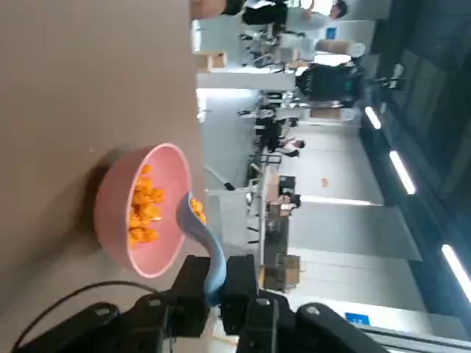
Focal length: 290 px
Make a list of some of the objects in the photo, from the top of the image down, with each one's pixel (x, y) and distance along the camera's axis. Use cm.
cardboard box: [219, 58]; 214.2 cm
ceiling light: [369, 112]; 724.7 cm
ceiling light: [394, 156]; 506.7 cm
pink bowl: [170, 171]; 33.5 cm
ceiling light: [304, 198]; 704.5 cm
cardboard box: [293, 262]; 313.5 cm

